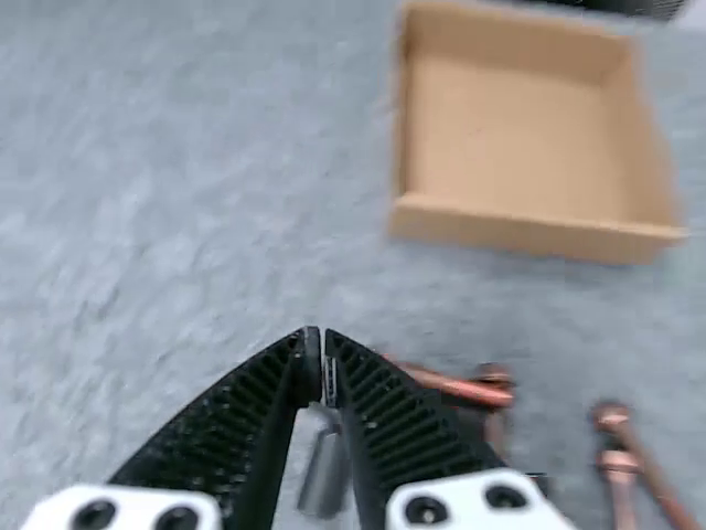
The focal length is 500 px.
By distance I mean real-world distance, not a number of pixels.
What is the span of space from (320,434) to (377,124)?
181mm

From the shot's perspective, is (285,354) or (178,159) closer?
(285,354)

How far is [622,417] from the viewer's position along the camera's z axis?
23.6 centimetres

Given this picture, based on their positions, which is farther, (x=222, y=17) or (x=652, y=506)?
(x=222, y=17)

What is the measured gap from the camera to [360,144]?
0.298 meters

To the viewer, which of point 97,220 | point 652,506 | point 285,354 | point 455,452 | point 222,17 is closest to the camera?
point 455,452

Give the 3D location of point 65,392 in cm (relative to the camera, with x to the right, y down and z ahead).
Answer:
(-12.7, 6.1, 23.4)

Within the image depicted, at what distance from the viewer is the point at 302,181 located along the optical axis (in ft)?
0.938

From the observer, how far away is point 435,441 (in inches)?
3.61

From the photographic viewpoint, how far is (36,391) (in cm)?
23.3

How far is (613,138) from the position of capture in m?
0.296

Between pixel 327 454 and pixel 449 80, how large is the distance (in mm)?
235

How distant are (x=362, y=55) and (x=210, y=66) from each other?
98mm

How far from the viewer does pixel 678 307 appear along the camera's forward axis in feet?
0.865

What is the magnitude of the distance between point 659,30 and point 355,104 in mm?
226

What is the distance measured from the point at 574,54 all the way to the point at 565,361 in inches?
7.64

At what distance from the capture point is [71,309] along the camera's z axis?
9.84 inches

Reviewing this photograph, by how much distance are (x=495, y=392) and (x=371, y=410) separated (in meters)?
0.145

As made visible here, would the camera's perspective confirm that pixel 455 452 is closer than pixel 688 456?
Yes

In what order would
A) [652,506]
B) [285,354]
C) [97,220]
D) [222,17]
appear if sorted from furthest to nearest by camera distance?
[222,17] → [97,220] → [652,506] → [285,354]

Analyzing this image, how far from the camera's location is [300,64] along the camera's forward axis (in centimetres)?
32.2

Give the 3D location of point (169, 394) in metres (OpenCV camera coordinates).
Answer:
(-0.079, 0.063, 0.235)

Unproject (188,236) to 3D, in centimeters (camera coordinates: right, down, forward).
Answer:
(-8.1, -1.2, 26.8)
